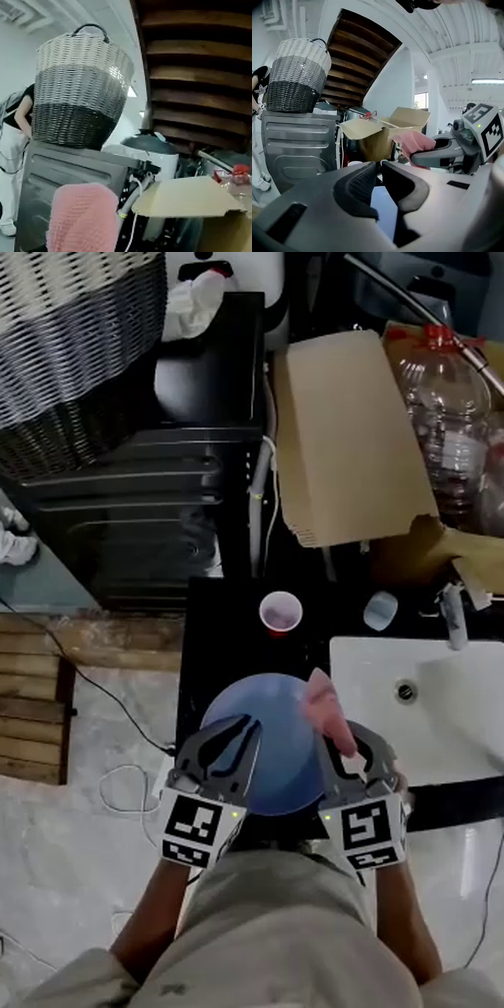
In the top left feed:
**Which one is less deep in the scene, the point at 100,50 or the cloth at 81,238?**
cloth at 81,238

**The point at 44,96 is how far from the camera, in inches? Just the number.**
22.8

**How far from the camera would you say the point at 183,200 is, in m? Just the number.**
0.407

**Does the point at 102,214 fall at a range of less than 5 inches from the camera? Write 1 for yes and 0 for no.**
1

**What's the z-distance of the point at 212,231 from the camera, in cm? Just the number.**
43.1

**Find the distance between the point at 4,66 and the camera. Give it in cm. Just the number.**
157.4

